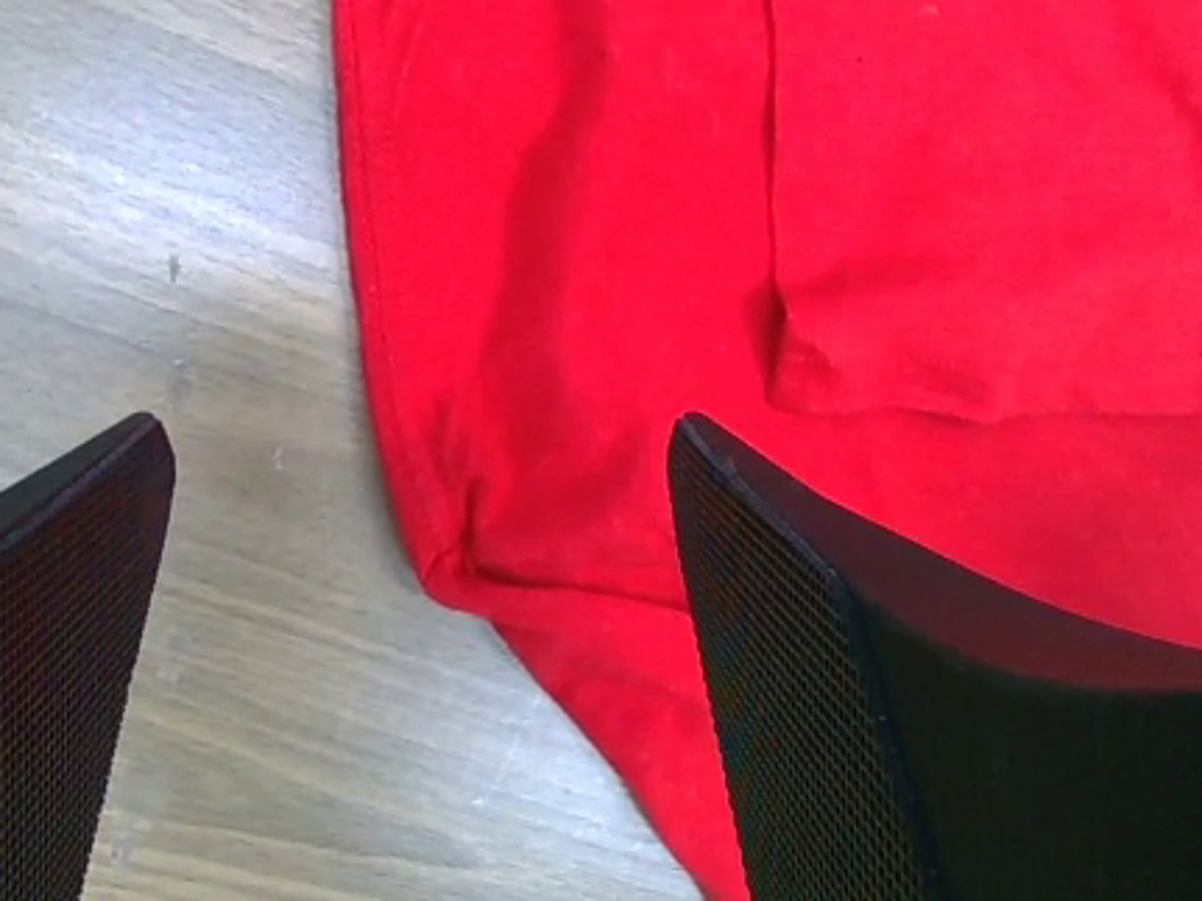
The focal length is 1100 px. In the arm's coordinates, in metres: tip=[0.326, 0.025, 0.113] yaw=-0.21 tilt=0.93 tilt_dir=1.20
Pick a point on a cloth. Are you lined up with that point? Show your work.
Cloth: pixel (578, 107)
Spot straight below the gripper: (338, 402)
Error right in the image ≈ 0.053 m
Error up in the image ≈ 0.067 m
Image right, in the arm's axes = (cos(yaw), sin(yaw)) = (cos(-0.21), sin(-0.21)) = (0.978, -0.208)
Image up, in the arm's axes = (-sin(yaw), cos(yaw)) = (0.208, 0.978)
Move = error right * image right + error up * image up = 0.053 * (0.978, -0.208) + 0.067 * (0.208, 0.978) = (0.066, 0.055) m
Goal = tip + move = (0.326, 0.025) + (0.066, 0.055) = (0.392, 0.080) m
Distance to move = sqrt(0.066^2 + 0.055^2) = 0.086 m
Lined up (within 0.02 m)? 0.086 >= 0.02, so no
